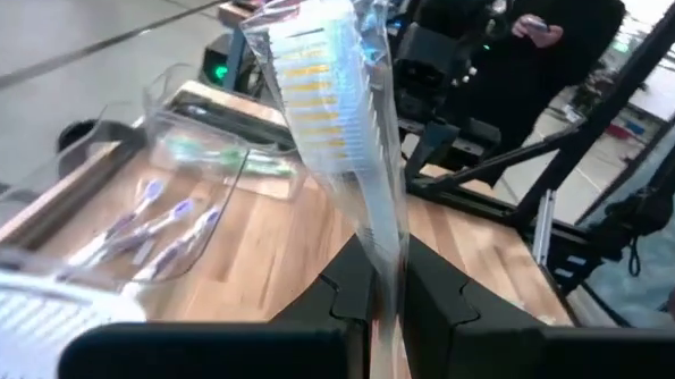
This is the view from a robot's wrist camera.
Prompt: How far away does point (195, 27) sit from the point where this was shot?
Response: I'd estimate 401.3 centimetres.

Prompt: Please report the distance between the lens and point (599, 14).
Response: About 142.0 centimetres.

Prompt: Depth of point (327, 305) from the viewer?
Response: About 6.4 centimetres from the camera.

